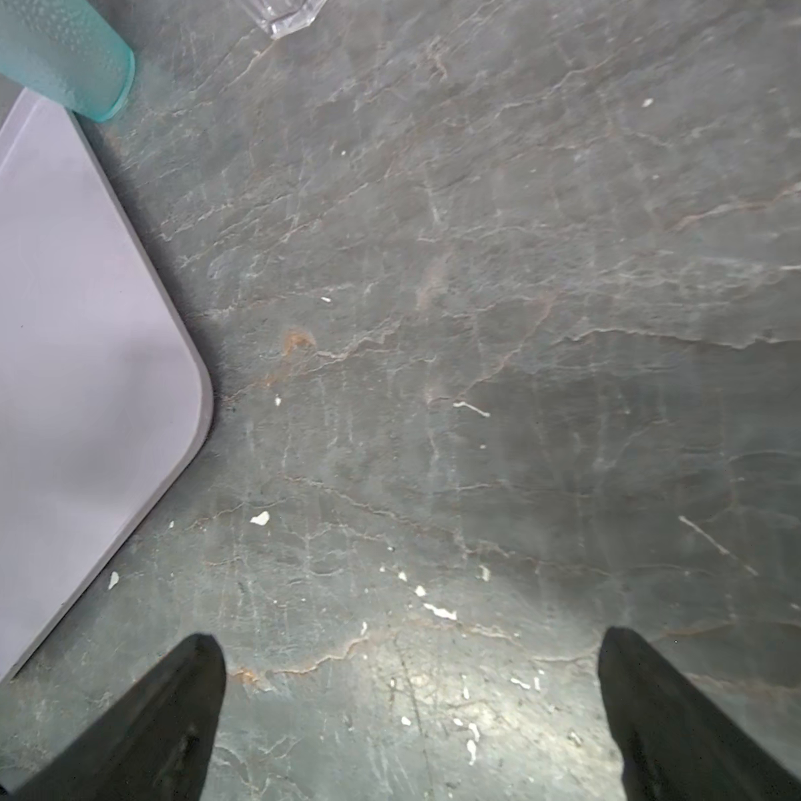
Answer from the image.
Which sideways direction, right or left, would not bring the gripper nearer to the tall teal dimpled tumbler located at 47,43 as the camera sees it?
right
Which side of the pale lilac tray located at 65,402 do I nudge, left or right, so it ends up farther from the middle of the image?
right
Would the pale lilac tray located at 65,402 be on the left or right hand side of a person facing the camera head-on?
right
